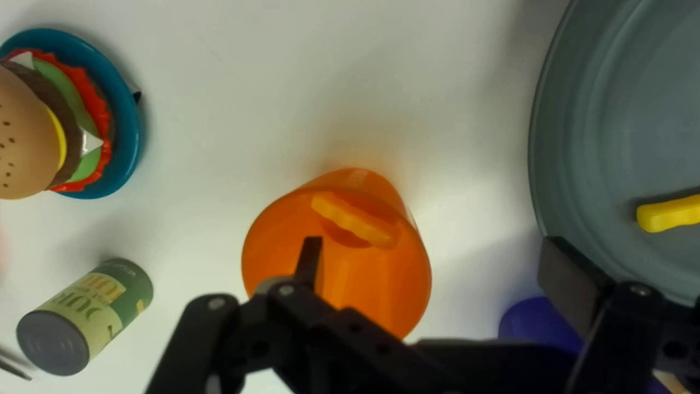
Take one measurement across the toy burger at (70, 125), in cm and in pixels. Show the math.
True size ≈ 9.2 cm
Endpoints: (70, 34), (70, 196)
Apparent size = 196 - 34 = 162 px
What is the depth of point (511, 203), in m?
0.222
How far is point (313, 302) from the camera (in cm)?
11.0
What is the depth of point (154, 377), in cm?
8.5
